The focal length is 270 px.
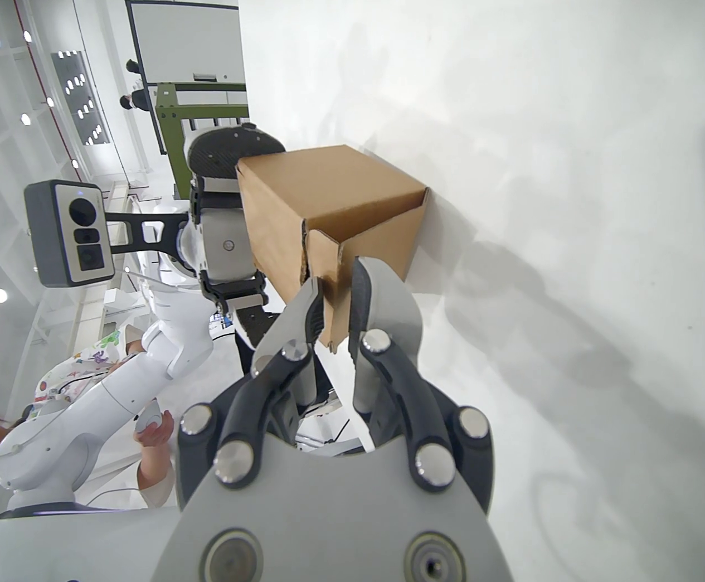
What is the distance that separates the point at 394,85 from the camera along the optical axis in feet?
0.46

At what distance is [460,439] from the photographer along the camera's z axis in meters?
0.07

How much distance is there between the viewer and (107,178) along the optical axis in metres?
5.08

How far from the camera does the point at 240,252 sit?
0.20 metres

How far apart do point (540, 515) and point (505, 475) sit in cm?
2.5

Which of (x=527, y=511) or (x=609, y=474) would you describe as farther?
(x=527, y=511)

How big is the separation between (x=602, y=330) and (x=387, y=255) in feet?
0.31

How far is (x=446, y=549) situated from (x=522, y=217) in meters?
0.11

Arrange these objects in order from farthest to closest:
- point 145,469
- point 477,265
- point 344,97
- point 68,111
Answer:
point 68,111, point 145,469, point 344,97, point 477,265

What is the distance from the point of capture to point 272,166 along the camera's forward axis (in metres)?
0.14

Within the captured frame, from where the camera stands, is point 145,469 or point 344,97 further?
point 145,469

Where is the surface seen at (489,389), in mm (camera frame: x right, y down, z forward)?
(75, 54, 147)

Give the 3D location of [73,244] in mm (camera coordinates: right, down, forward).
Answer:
(-175, -29, 150)

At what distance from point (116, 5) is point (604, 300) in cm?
669.7

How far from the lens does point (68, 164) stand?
15.401 feet

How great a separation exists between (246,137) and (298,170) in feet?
0.12

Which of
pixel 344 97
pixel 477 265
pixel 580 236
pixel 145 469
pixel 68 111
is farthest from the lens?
pixel 68 111

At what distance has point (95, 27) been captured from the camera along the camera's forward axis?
3.46m

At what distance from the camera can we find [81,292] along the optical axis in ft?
16.05

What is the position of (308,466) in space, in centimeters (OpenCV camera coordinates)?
(-1.0, 3.8, 5.8)

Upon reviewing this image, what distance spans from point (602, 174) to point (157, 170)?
7.03m

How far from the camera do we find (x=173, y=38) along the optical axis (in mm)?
939

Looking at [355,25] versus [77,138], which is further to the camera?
[77,138]
